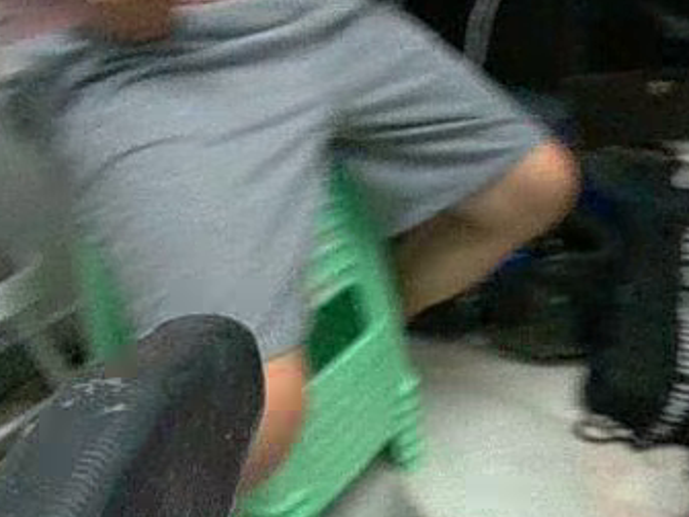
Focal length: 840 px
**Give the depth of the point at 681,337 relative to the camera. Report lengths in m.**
Approximately 1.12 metres.

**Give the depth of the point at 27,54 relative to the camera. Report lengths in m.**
Approximately 0.82 metres.

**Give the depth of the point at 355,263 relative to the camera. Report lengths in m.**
Approximately 1.02 metres.

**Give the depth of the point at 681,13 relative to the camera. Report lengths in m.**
Approximately 1.04 metres.

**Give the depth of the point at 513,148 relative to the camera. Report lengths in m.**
Approximately 0.94 metres.

